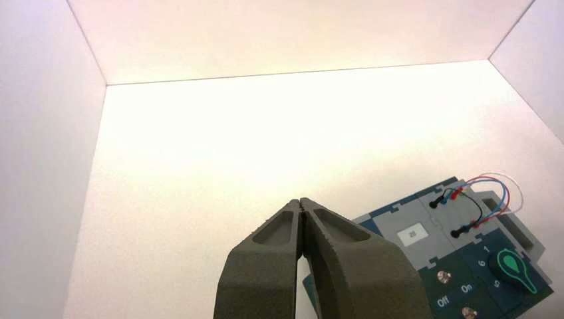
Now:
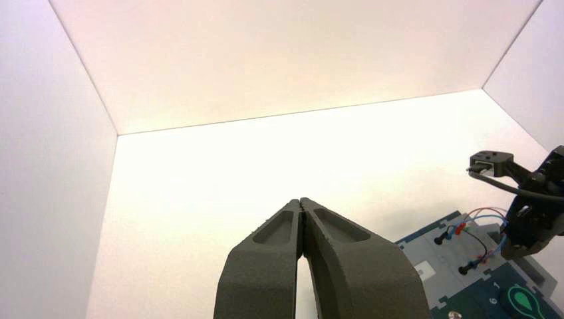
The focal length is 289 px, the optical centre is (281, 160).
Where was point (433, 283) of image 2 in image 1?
[425, 244]
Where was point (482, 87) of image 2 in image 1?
[488, 58]
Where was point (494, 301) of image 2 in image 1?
[482, 263]
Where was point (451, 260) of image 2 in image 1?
[445, 223]
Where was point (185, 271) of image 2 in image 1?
[176, 225]
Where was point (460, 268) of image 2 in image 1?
[452, 232]
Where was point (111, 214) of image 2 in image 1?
[100, 166]
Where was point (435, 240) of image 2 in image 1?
[430, 203]
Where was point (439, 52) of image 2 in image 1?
[450, 16]
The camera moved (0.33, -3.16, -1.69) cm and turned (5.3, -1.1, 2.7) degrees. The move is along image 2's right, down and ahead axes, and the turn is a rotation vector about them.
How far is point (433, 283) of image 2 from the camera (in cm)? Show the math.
In image 1: (425, 244)
Lens distortion: small
Corrected for the turn = (425, 244) rotated by (-5.3, 1.1, -2.7) degrees = (441, 267)
Shift in y = 267 - 283 = -16 px
Pixels from centre = 267 - 160 = 107 px
Depth = (focal length · move down - pixels from centre · move ahead) / shift = (289 · (-3.16) - 107 · (-1.69)) / (-16) = (-913.24 - (-180.83)) / (-16) = -732.41 / (-16) = 45.8 cm
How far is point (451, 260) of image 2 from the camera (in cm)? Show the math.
In image 1: (445, 223)
Lens distortion: small
Corrected for the turn = (445, 223) rotated by (-5.3, 1.1, -2.7) degrees = (460, 244)
Shift in y = 244 - 260 = -16 px
Pixels from centre = 244 - 160 = 84 px
Depth = (focal length · move down - pixels from centre · move ahead) / shift = (289 · (-3.16) - 84 · (-1.69)) / (-16) = (-913.24 - (-141.96)) / (-16) = -771.28 / (-16) = 48.2 cm
